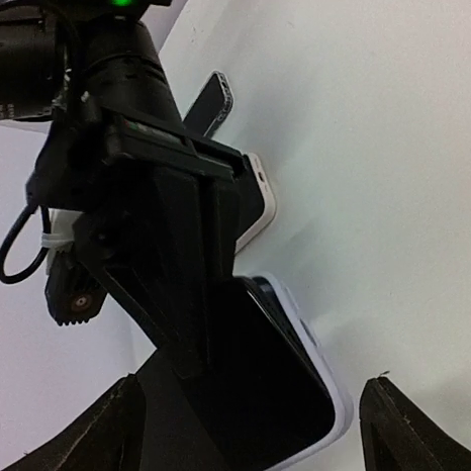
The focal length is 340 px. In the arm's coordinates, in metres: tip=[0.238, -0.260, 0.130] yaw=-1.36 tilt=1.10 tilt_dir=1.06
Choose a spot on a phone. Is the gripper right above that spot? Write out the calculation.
Phone: pixel (209, 111)
Where the gripper would land: (301, 389)
Gap right in the image: about -0.250 m
Gap up in the image: about 0.242 m
Image right, in the arm's axes = (cos(yaw), sin(yaw)) = (cos(-1.36), sin(-1.36)) = (0.209, -0.978)
Image up, in the arm's axes = (-sin(yaw), cos(yaw)) = (0.978, 0.209)
Move = gap right * image right + gap up * image up = -0.250 * (0.209, -0.978) + 0.242 * (0.978, 0.209) = (0.184, 0.295) m
Goal = tip + move = (0.238, -0.260) + (0.184, 0.295) = (0.422, 0.035) m
Length of the move = sqrt(0.184^2 + 0.295^2) = 0.348 m
Lined up (within 0.02 m)? 0.348 >= 0.02, so no
